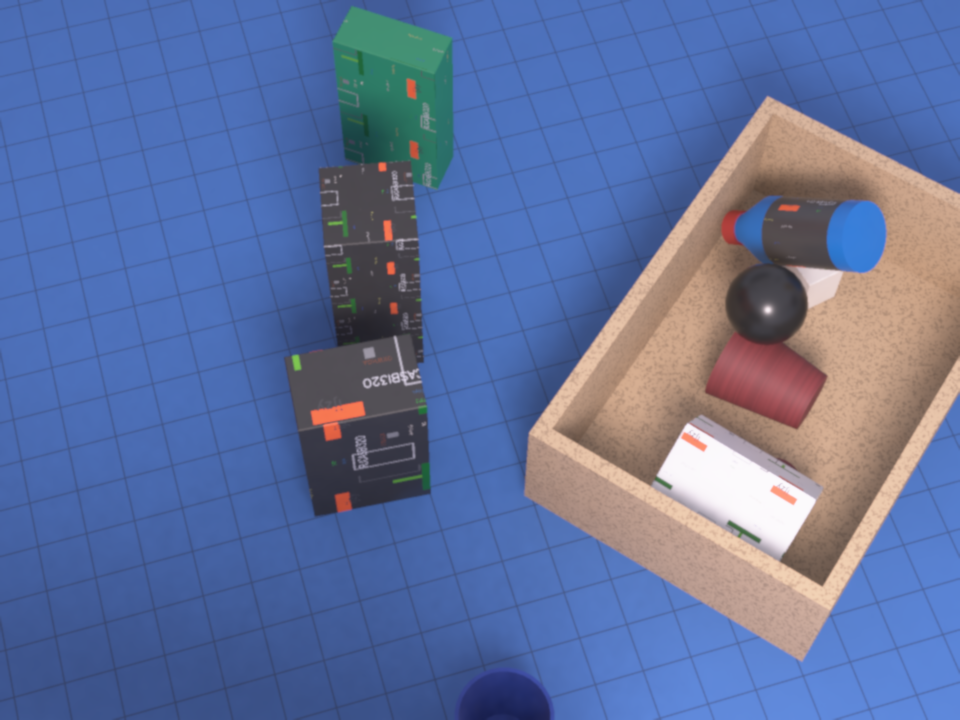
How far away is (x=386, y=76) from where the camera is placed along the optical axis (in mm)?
1461

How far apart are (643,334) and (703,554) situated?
226mm

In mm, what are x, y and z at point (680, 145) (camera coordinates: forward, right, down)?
(1611, 185, -198)

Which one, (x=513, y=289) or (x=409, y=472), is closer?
(x=409, y=472)

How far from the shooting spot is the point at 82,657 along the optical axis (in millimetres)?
1379

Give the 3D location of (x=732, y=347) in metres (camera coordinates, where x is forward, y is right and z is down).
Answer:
(1.429, 0.206, -0.010)

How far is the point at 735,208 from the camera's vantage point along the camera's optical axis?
155.4 cm

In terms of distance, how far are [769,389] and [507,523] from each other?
9.46 inches

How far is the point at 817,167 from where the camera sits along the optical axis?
150.5cm

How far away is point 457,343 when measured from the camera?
59.56 inches

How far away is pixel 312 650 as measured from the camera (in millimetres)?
1383

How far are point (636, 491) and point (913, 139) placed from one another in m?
0.51

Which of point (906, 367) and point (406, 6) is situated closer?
point (906, 367)

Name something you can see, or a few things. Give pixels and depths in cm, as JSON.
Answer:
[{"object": "box", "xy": [395, 94], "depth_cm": 147.9}, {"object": "ball", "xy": [766, 304], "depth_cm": 138.1}]

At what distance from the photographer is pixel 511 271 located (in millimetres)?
1547

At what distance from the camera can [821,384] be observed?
4.701 ft

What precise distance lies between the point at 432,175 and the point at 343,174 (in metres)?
0.23
